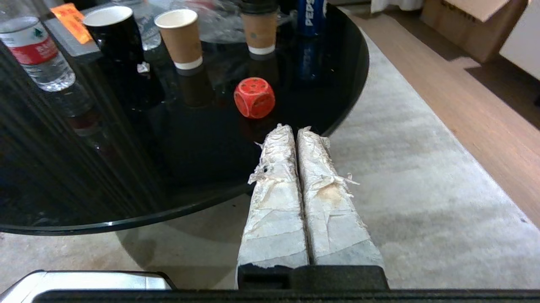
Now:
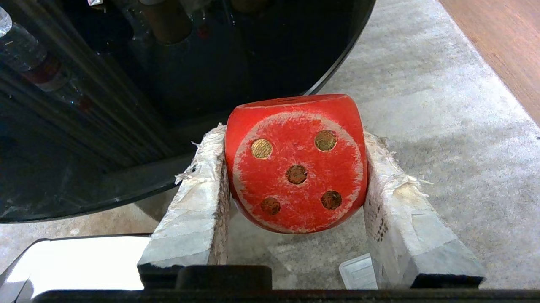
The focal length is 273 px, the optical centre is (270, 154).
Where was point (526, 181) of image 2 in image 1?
[517, 262]
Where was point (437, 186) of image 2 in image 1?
[430, 259]
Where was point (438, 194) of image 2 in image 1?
[431, 267]
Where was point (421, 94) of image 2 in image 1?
[410, 172]
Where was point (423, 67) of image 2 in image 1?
[411, 149]
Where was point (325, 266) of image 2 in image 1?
out of view
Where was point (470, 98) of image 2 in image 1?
[455, 179]
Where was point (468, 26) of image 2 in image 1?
[448, 119]
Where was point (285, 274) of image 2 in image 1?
out of view
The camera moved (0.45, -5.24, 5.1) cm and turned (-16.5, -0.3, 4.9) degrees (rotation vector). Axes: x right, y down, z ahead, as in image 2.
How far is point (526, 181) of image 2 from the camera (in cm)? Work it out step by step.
In image 1: (517, 262)
Lens distortion: small
Without the rotation = (517, 262) rotated by (16.5, 0.3, -4.9) degrees = (510, 159)
Disparity in y = 159 - 181 = -22 px
Pixels from centre = 159 - 154 = 5 px
Depth = (focal length * move down - pixels from centre * move ahead) / disparity = (273 * (-5.24) - 5 * 5.1) / (-22) = (-1430.52 - 25.5) / (-22) = -1456.02 / (-22) = 66.2 cm
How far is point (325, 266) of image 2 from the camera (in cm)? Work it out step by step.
In image 1: out of view, so can't triangulate
Depth ~ 62.5 cm
